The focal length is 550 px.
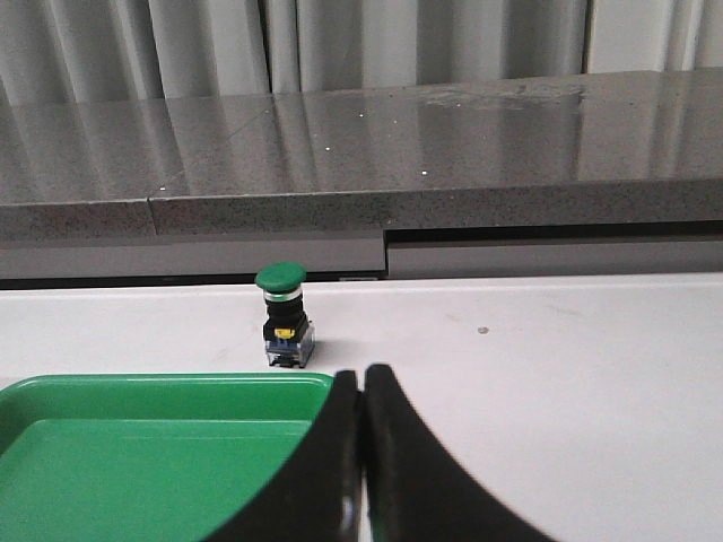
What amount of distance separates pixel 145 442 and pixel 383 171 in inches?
13.09

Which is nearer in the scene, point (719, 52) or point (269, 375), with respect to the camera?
point (269, 375)

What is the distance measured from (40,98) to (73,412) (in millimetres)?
913

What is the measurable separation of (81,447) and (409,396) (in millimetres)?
225

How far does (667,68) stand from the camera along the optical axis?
96.9 centimetres

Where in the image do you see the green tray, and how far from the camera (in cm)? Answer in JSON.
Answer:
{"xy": [136, 452], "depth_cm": 36.8}

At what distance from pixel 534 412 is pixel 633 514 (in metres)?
0.087

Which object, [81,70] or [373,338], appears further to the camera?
[81,70]

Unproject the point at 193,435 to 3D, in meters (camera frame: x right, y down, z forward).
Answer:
(-0.111, 0.120, 0.380)

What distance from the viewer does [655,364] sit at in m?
0.415

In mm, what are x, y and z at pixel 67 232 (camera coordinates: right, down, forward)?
(-287, -26, 554)

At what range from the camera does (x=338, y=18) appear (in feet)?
3.145

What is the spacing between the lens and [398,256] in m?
0.559

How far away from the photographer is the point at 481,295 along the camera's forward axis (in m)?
0.522

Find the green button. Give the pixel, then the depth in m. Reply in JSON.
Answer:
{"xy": [282, 316], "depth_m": 0.420}

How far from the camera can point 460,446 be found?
1.163 feet

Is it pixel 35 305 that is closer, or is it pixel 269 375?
pixel 269 375

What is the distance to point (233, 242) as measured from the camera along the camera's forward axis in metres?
0.560

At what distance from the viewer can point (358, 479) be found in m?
0.077
